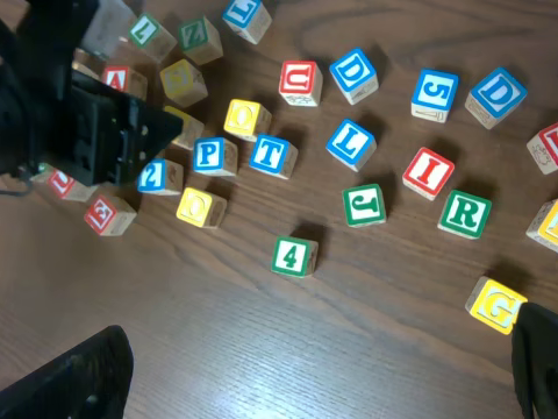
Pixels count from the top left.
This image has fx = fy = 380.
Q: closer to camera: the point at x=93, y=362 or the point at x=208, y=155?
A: the point at x=93, y=362
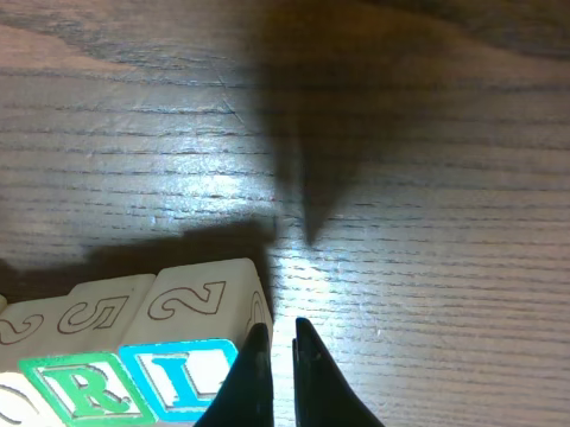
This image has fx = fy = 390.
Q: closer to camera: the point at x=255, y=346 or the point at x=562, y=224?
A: the point at x=255, y=346
